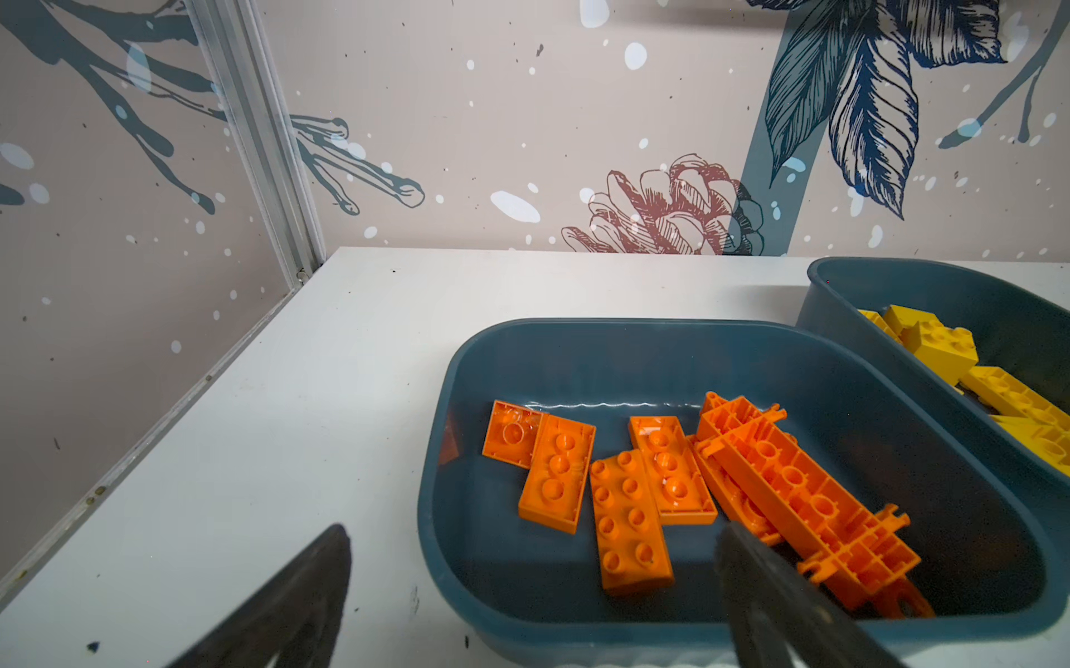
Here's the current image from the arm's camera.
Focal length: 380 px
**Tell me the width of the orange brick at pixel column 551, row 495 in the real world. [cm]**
3.2 centimeters

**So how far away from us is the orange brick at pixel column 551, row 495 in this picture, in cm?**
20.8 centimeters

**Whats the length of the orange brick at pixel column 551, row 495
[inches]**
2.5 inches

